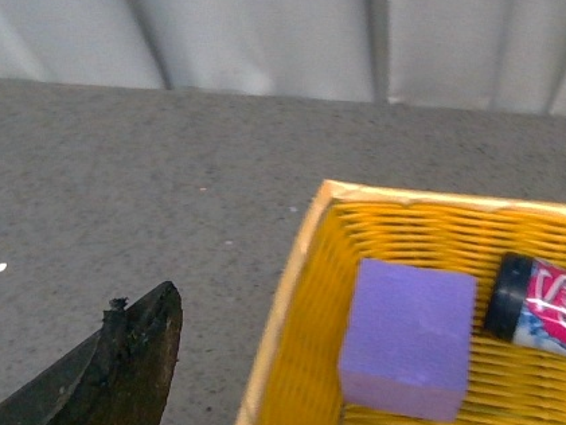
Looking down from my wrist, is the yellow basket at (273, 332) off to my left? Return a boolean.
true
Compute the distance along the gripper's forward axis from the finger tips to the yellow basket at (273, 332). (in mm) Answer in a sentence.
Along the gripper's pointing direction, the yellow basket at (273, 332) lies ahead of the fingertips by 112 mm.
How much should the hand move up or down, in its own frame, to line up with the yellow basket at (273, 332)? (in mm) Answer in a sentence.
The up/down offset of the yellow basket at (273, 332) from the tool axis, in the gripper's frame, is 113 mm down.
